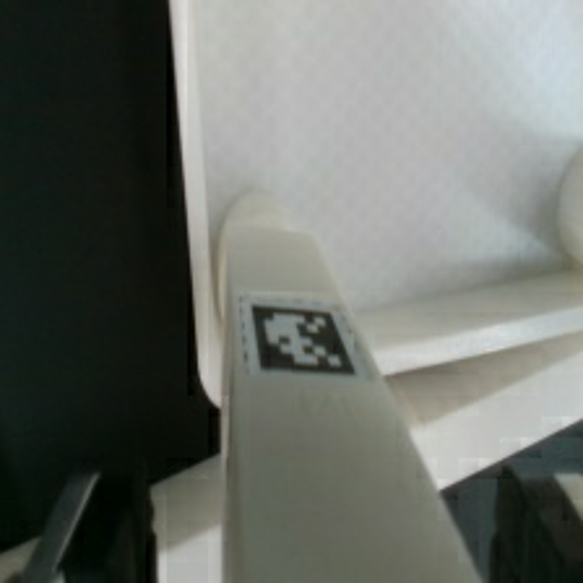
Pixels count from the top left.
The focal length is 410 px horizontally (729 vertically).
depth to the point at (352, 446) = 7.5 cm
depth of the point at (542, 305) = 19.4 cm
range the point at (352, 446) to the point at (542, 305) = 15.9 cm
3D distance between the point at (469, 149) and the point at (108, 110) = 15.3 cm
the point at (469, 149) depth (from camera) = 18.7 cm
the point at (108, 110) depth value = 15.6 cm
